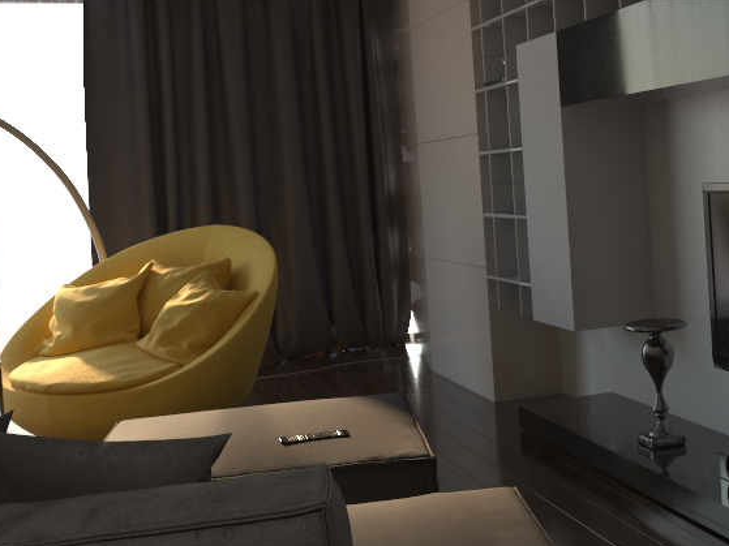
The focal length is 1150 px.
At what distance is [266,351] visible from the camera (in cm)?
794

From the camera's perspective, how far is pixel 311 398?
6.58 m

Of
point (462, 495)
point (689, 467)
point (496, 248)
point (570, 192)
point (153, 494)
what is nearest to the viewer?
point (153, 494)

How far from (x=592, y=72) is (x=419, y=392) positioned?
101 inches

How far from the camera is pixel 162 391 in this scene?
5291mm

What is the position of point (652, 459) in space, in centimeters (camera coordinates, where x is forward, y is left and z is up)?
(415, -105, -69)

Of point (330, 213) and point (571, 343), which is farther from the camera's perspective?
point (330, 213)

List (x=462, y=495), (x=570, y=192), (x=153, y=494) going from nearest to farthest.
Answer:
(x=153, y=494) → (x=462, y=495) → (x=570, y=192)

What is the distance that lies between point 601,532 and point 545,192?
69.0 inches

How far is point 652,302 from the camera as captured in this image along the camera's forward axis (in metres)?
4.93

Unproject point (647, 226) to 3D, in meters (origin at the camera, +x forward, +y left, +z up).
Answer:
(4.89, -1.23, 0.20)

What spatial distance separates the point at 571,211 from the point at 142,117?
139 inches

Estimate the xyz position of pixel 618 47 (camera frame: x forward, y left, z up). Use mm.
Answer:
(4164, -944, 842)

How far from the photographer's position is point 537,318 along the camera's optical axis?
5.26m

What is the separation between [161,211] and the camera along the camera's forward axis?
768 centimetres

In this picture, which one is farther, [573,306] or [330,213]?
[330,213]

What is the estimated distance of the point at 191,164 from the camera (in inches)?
302

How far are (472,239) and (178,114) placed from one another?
249 cm

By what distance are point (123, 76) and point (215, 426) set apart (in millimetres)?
4174

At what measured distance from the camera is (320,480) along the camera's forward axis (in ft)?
6.90

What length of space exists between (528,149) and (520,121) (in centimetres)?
15

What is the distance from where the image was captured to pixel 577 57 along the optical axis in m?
4.55

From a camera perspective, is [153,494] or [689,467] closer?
[153,494]
